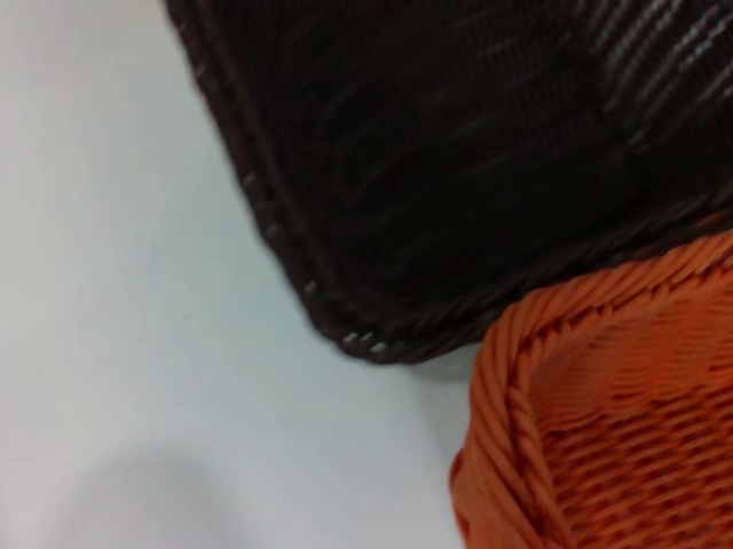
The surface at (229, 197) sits 340 mm from the camera.
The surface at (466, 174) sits 344 mm from the camera.
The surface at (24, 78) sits 356 mm from the camera.
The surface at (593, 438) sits 302 mm from the camera.
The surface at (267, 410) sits 311 mm from the camera.
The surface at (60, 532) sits 294 mm from the camera.
